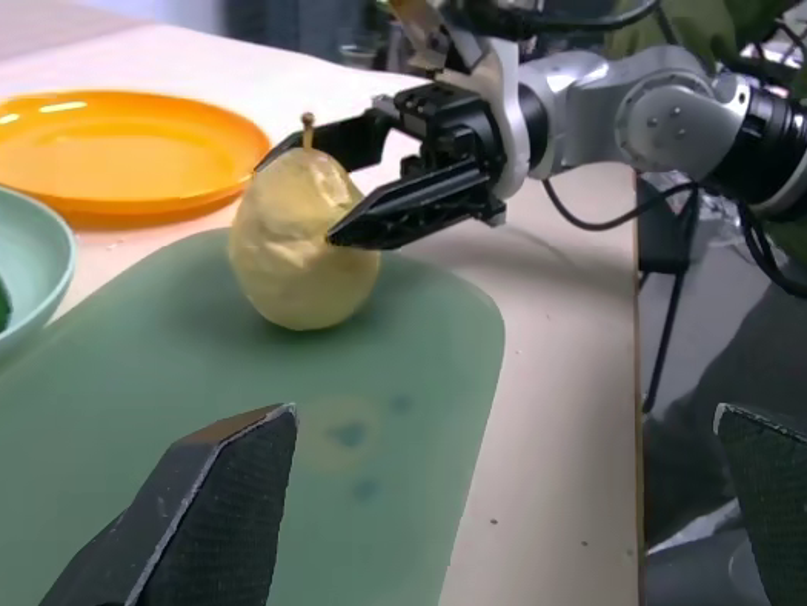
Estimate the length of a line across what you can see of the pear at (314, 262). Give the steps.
Actual size ≈ 8.1 cm
Edges: (257, 172), (349, 316)
Size in the image = √((349 − 257)² + (316 − 172)²) = 171 px
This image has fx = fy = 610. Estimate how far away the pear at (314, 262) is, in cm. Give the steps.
Distance = focal length × actual size ÷ size in the image = 610 × 8.1 ÷ 171 = 28.9 cm
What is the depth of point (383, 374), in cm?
29.5
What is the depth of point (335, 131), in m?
0.340
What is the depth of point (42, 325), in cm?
27.3
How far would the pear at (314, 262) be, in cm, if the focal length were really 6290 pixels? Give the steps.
Distance = focal length × actual size ÷ size in the image = 6290 × 8.1 ÷ 171 = 297.9 cm
